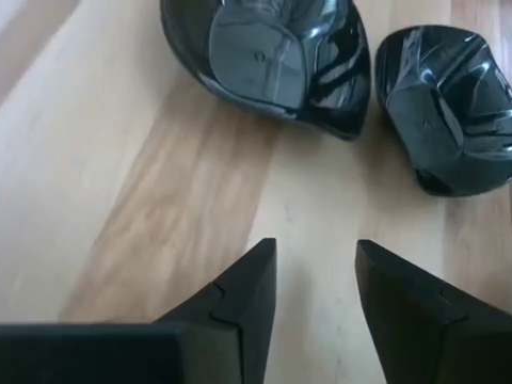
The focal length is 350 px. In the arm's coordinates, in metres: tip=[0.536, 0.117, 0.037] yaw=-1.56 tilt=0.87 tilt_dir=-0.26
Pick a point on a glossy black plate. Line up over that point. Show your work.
Glossy black plate: at (275, 52)
Spot straight below the gripper: (292, 271)
Offset right in the picture ≈ -0.015 m
Offset up in the picture ≈ 0.079 m
Picture right, in the arm's axes = (cos(yaw), sin(yaw)) = (cos(-1.56), sin(-1.56)) = (0.011, -1.000)
Picture up, in the arm's axes = (-sin(yaw), cos(yaw)) = (1.000, 0.011)
Move = offset right × picture right + offset up × picture up = -0.015 × (0.011, -1.000) + 0.079 × (1.000, 0.011) = (0.079, 0.016) m
Goal = tip + move = (0.536, 0.117) + (0.079, 0.016) = (0.615, 0.133) m
Distance to move = √(0.079² + 0.016²) = 0.081 m
Lined up before the move (within 0.02 m)? 0.081 ≥ 0.02, so no
